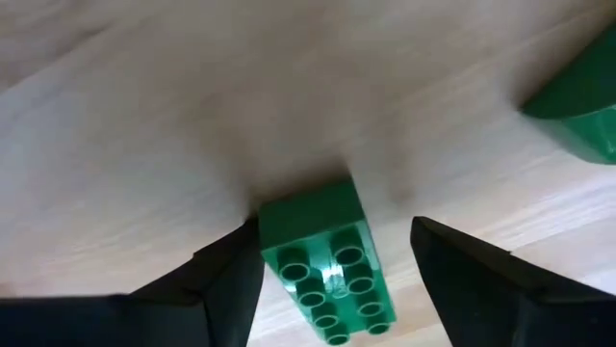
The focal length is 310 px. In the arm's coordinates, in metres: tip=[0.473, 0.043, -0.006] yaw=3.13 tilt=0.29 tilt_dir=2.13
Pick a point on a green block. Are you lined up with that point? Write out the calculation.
Green block: pixel (325, 255)
Where the gripper would land: (340, 227)
Error right in the image ≈ -0.009 m
Error up in the image ≈ 0.005 m (measured in the arm's xy plane; from this camera angle, the point appears below the landing spot)
Image right, in the arm's axes = (cos(yaw), sin(yaw)) = (cos(3.13), sin(3.13)) = (-1.000, 0.012)
Image up, in the arm's axes = (-sin(yaw), cos(yaw)) = (-0.012, -1.000)
Move = error right × image right + error up × image up = -0.009 × (-1.000, 0.012) + 0.005 × (-0.012, -1.000) = (0.009, -0.005) m
Goal = tip + move = (0.473, 0.043) + (0.009, -0.005) = (0.482, 0.038) m
Length of the move = √(0.009² + (-0.005)²) = 0.010 m
Lined up (within 0.02 m)? 0.010 < 0.02, so yes
